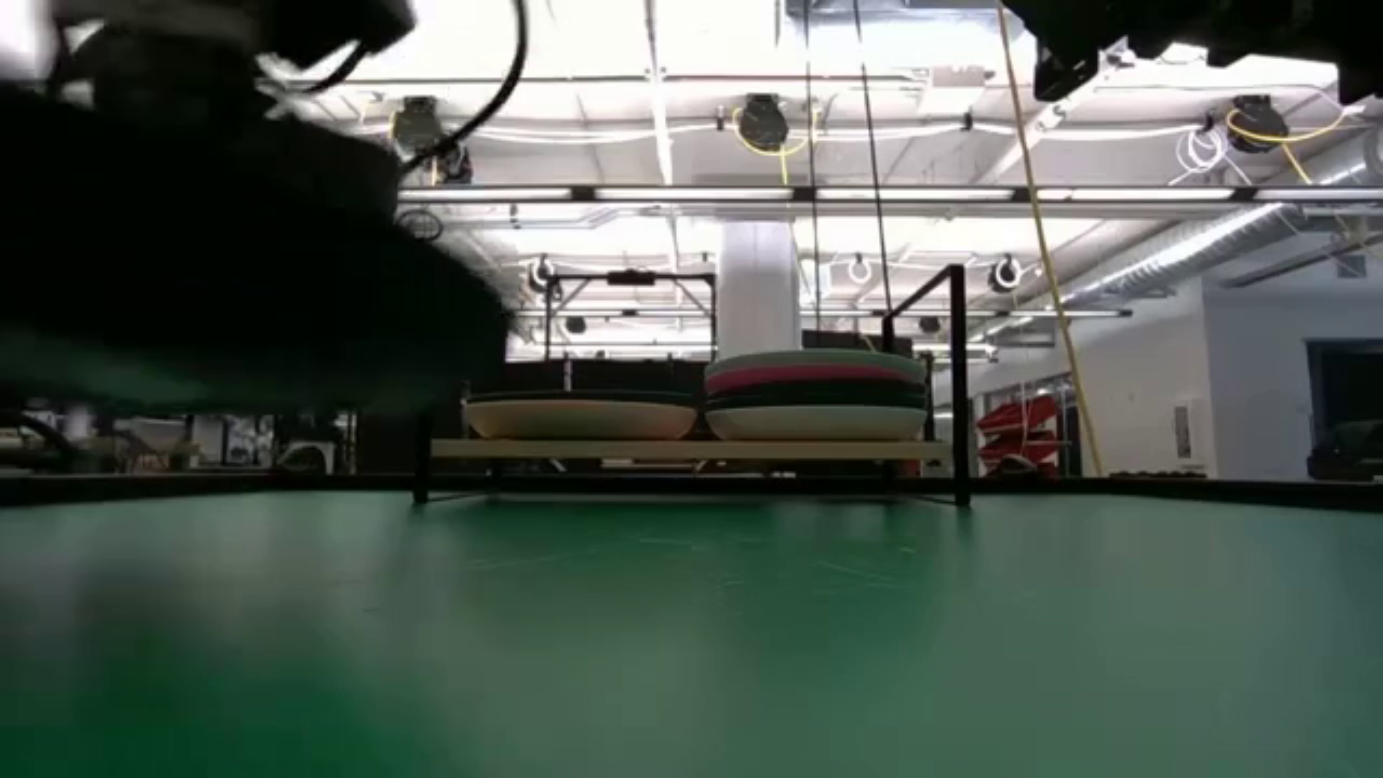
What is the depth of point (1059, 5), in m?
0.371
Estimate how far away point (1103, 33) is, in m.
0.393
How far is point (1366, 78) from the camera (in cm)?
36.2
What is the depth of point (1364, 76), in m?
0.363
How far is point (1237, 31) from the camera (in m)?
0.352
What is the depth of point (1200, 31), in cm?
35.4
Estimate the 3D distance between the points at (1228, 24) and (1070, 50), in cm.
6.9
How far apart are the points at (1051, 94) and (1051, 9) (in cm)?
7.0
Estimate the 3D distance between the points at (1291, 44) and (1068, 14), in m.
0.110
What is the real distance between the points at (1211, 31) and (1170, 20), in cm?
2.0
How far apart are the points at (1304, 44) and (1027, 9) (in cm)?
13.8
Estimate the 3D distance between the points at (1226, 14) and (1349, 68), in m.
0.092
